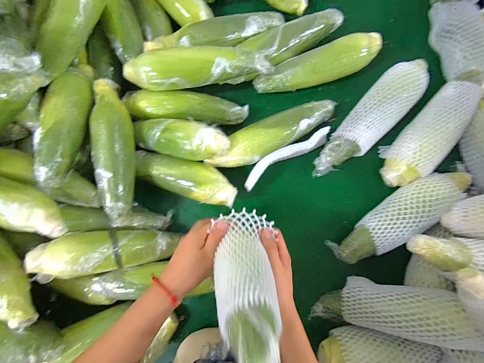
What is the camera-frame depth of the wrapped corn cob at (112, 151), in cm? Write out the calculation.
Edge pixels: (108, 79), (117, 224)
True size across the line of sight ≈ 24.7 cm
Size in the image = sqrt((117 - 108)^2 + (224 - 79)^2) = 145 px
Focal length ≈ 230 px
Distance from the camera = focal length * true size / size in the image = 230 * 24.7 / 145 = 39.2 cm
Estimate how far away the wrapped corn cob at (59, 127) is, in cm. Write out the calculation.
Edge pixels: (77, 67), (46, 188)
True size across the line of sight ≈ 20.5 cm
Size in the image = sqrt((77 - 46)^2 + (188 - 67)^2) = 125 px
Distance from the camera = focal length * true size / size in the image = 230 * 20.5 / 125 = 37.7 cm
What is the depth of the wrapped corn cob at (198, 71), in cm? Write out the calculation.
Edge pixels: (123, 75), (266, 58)
True size across the line of sight ≈ 25.1 cm
Size in the image = sqrt((266 - 123)^2 + (75 - 58)^2) = 144 px
Distance from the camera = focal length * true size / size in the image = 230 * 25.1 / 144 = 40.1 cm
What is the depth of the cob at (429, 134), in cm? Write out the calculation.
Edge pixels: (382, 180), (480, 86)
True size across the line of sight ≈ 23.8 cm
Size in the image = sqrt((480 - 382)^2 + (180 - 86)^2) = 136 px
Distance from the camera = focal length * true size / size in the image = 230 * 23.8 / 136 = 40.2 cm
